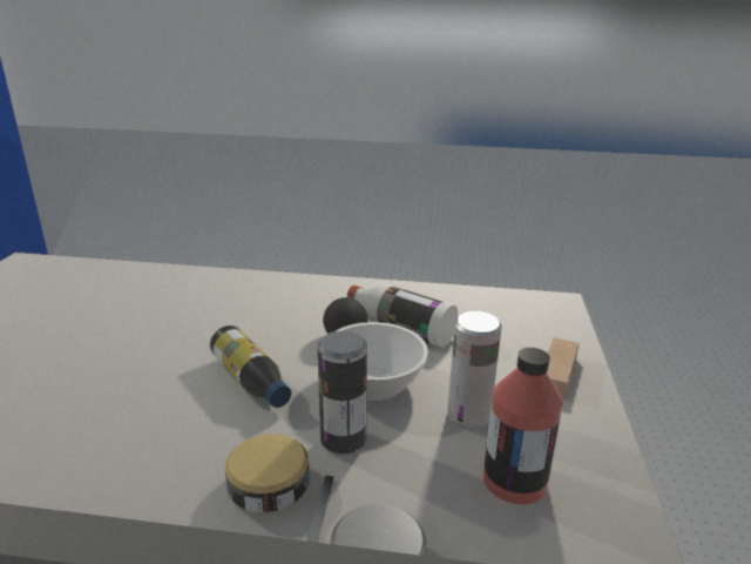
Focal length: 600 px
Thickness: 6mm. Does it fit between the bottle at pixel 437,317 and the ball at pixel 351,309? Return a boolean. true
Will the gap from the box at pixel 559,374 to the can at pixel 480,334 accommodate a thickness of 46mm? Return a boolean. true
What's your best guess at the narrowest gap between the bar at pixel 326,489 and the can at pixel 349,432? 35mm
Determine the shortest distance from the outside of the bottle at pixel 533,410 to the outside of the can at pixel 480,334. 52mm
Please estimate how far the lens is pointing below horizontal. 26 degrees
